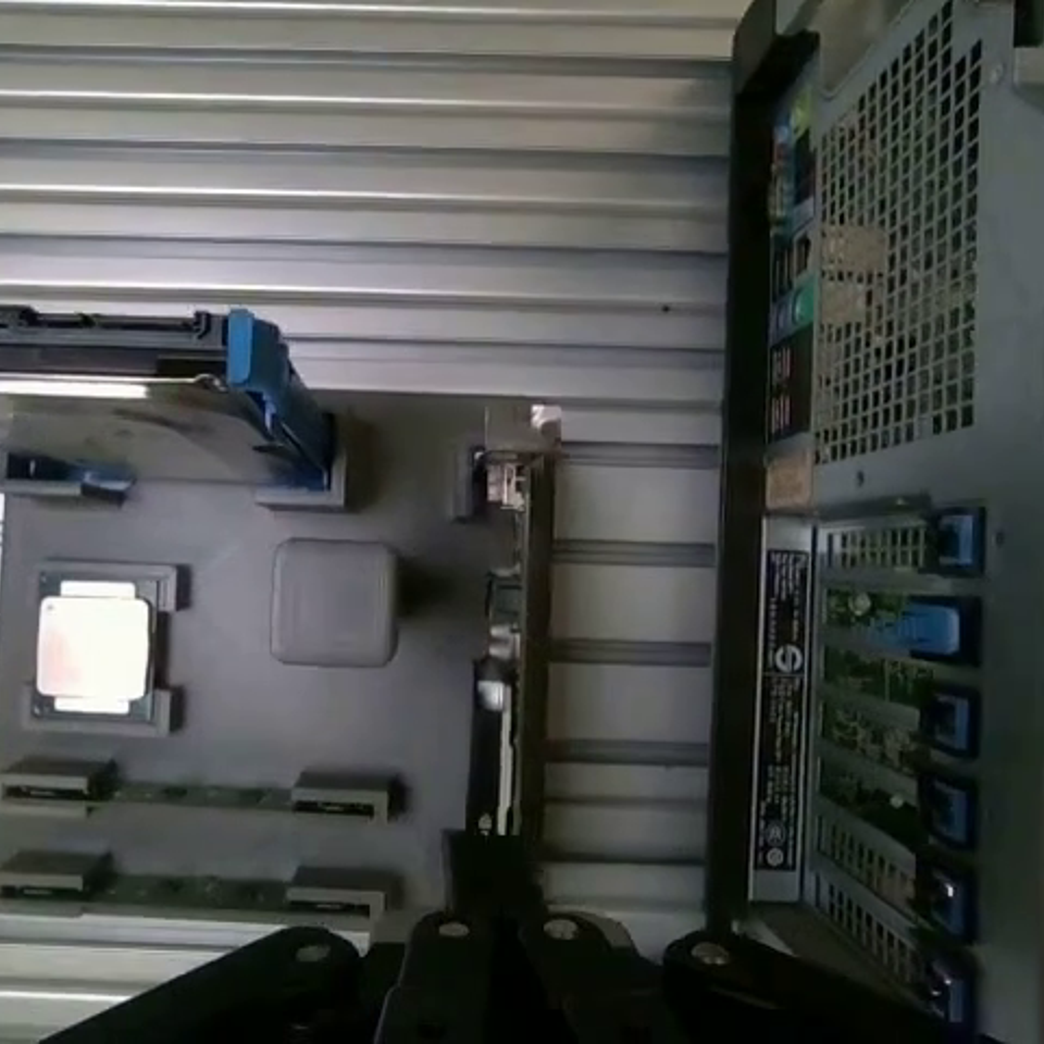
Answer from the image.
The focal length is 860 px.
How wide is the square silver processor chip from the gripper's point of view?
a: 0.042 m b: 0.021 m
a
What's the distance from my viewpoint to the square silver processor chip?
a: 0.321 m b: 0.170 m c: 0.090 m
a
